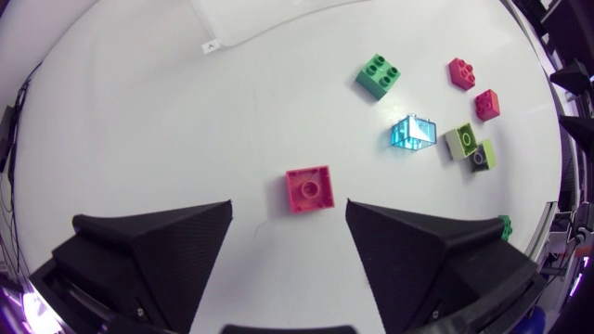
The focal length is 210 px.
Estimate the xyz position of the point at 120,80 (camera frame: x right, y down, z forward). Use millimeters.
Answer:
(-209, -89, 189)

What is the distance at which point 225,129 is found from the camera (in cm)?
18.0

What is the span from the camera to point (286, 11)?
205 millimetres

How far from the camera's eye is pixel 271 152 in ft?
0.580

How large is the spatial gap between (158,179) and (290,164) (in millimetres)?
126

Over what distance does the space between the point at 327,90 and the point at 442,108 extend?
0.140 meters

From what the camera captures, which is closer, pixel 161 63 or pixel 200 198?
pixel 200 198

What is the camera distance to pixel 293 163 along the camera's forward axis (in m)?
0.176

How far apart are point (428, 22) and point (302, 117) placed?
9.96 inches

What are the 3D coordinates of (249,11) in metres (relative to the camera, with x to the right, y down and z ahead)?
(-0.046, -0.164, 0.205)

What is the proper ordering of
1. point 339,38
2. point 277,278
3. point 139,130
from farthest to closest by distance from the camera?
point 339,38
point 139,130
point 277,278

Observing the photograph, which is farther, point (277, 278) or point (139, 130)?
point (139, 130)

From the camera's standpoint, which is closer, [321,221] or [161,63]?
[321,221]

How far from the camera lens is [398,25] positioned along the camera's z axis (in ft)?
0.685

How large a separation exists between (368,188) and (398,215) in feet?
0.360

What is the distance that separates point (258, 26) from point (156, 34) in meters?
0.138

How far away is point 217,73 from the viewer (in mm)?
189

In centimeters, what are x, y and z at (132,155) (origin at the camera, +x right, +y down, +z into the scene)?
(-16.0, 0.4, 17.4)

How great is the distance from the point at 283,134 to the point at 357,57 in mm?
115

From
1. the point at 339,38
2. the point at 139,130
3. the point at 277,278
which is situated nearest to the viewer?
the point at 277,278

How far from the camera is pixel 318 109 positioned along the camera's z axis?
18.4cm

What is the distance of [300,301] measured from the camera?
0.504 feet

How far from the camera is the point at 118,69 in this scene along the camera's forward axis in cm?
19.2
